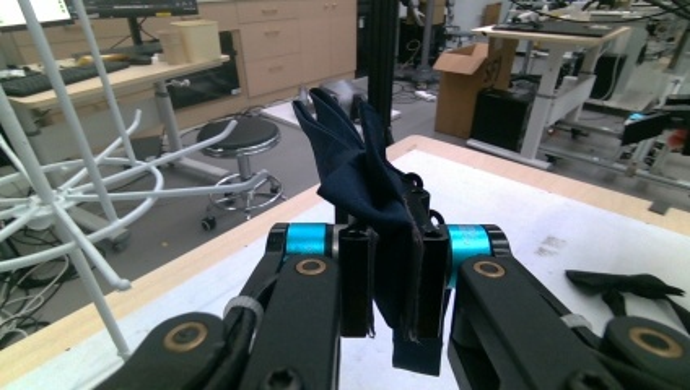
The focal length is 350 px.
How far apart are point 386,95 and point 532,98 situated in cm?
104.9

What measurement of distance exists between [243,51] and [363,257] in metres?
2.885

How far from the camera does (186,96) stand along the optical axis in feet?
8.190

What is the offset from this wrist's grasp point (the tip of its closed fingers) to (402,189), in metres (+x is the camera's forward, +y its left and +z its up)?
(-0.007, -0.007, 0.008)

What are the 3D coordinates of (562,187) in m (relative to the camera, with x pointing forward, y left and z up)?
(0.591, -0.368, 0.009)

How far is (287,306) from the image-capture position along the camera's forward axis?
0.061 m

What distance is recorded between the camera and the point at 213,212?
5.309 ft

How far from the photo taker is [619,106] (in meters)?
2.641

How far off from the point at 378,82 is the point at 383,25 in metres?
0.215

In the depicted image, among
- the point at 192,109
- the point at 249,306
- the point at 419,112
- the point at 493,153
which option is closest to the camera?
the point at 249,306

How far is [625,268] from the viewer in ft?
1.361

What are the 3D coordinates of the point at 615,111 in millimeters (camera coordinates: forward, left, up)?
(2631, -2048, 616)

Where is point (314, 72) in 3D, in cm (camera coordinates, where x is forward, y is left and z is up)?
(323.5, 26.7, 111.0)

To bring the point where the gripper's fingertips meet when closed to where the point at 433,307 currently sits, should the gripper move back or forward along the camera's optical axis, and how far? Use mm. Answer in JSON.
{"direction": "back", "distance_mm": 26}

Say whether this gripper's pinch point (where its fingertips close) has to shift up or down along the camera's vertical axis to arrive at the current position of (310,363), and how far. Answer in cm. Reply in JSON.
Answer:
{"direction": "down", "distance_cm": 1.7}

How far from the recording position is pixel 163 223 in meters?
1.584

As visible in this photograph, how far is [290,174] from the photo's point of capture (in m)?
1.946

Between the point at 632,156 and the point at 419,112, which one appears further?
the point at 419,112

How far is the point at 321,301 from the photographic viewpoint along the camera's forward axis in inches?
2.45

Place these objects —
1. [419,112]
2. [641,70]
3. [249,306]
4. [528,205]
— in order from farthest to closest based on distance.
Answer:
1. [641,70]
2. [419,112]
3. [528,205]
4. [249,306]

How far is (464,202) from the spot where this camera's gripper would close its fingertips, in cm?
45.7

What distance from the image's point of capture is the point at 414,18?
3429 mm

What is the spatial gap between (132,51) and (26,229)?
2.914 feet

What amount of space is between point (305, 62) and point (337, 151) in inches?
126.40

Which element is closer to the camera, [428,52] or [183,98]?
[183,98]

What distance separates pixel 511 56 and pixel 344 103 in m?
1.130

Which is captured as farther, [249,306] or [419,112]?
[419,112]
